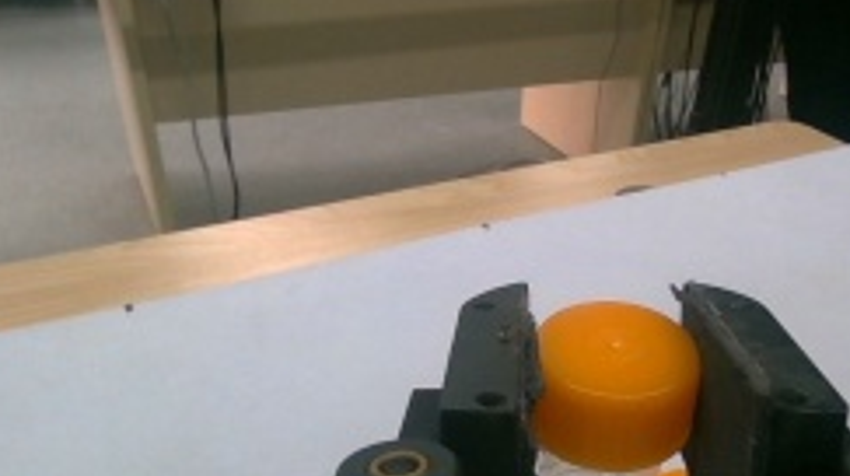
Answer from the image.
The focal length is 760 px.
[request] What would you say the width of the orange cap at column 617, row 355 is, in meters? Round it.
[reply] 0.02 meters
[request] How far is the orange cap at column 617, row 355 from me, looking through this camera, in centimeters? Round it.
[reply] 10 centimeters
